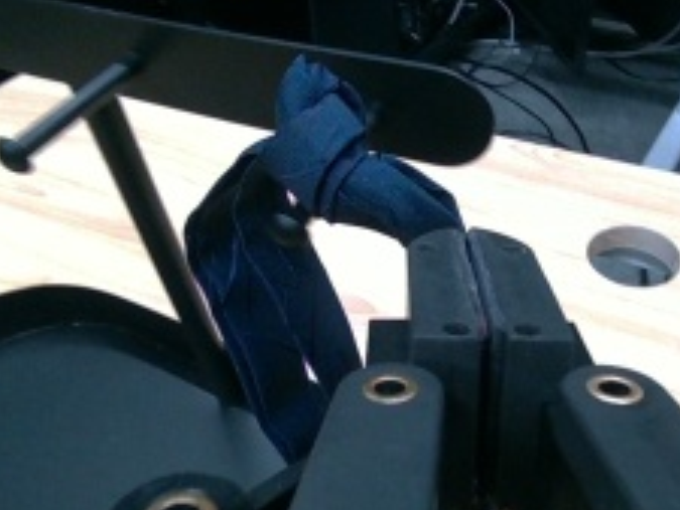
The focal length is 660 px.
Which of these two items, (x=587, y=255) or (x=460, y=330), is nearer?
(x=460, y=330)

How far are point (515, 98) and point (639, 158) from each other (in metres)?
0.39

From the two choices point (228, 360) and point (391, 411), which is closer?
point (391, 411)

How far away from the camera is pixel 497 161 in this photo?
1.392 ft

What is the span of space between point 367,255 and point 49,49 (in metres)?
0.22

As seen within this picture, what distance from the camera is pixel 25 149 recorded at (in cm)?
14.5

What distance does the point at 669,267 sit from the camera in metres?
0.34

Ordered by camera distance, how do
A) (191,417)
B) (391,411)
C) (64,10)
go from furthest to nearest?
1. (191,417)
2. (64,10)
3. (391,411)

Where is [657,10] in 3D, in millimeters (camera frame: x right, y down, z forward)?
(858, -663, 1693)

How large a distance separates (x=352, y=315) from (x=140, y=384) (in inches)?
4.24

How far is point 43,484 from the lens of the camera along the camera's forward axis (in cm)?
29.4

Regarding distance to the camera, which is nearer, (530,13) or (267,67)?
(267,67)

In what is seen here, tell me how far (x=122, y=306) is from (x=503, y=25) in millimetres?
1723

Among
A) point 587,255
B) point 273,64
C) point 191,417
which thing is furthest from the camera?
point 587,255

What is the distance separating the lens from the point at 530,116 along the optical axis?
5.304ft

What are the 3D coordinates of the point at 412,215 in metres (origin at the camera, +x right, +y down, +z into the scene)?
(0.013, -0.007, 0.119)

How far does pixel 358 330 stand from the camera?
13.20 inches

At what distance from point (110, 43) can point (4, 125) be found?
1.437 feet

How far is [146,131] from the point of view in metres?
0.52

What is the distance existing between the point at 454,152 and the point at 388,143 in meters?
0.01

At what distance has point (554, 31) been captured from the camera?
5.181ft

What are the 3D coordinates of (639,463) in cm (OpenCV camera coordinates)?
(2.8, 1.9, 5.8)

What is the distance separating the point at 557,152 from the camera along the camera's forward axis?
1.387ft
